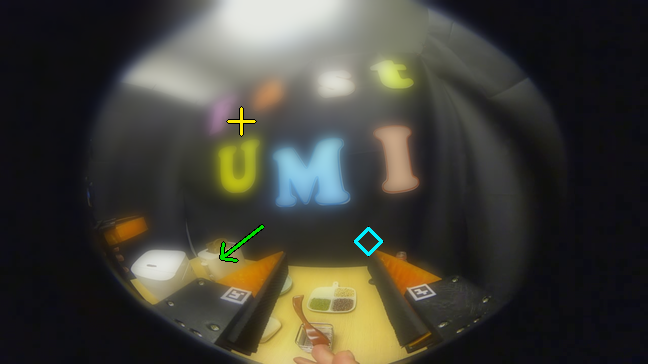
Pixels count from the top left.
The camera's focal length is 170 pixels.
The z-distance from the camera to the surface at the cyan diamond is 63.3 cm.
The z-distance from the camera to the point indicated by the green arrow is 51.4 cm.
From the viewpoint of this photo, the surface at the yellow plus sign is 79.6 cm away.
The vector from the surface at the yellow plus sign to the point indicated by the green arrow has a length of 83.2 cm.
